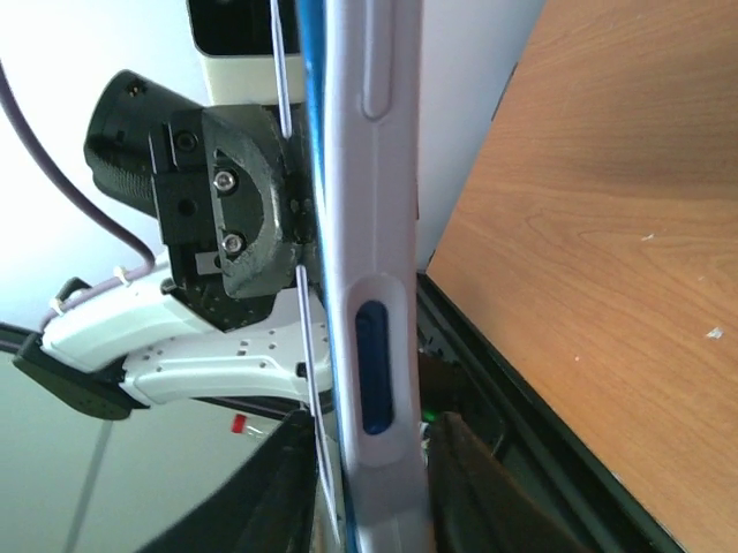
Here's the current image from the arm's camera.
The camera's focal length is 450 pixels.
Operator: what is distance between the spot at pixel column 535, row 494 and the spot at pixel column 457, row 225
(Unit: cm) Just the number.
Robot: 36.1
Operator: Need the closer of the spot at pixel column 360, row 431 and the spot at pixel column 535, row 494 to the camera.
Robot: spot at pixel column 360, row 431
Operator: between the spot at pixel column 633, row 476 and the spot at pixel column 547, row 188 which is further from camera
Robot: spot at pixel column 547, row 188
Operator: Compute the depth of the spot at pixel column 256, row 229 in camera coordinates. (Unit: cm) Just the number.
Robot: 15.2
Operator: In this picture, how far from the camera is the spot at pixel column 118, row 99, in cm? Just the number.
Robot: 21.8
